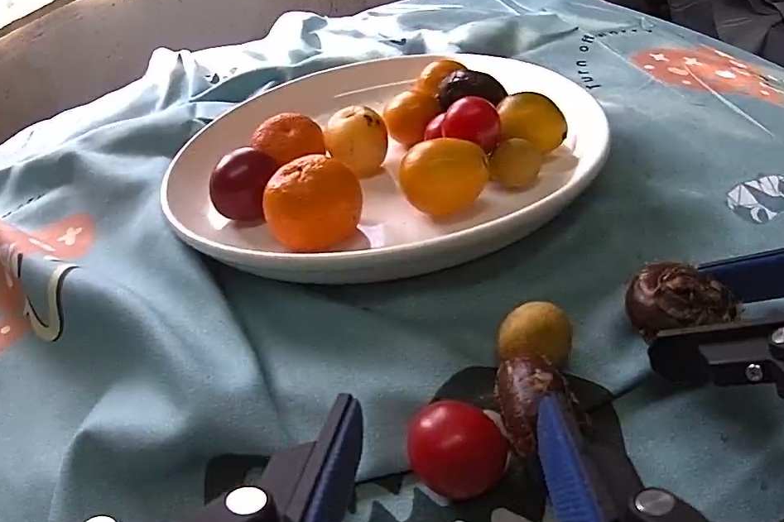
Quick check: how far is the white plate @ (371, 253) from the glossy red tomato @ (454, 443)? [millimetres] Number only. 76
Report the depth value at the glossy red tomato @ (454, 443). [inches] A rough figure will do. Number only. 5
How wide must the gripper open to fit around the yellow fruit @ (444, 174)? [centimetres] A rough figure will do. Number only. 4
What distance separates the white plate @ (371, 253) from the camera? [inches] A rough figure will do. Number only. 7
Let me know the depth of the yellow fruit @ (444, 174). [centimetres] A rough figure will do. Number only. 22
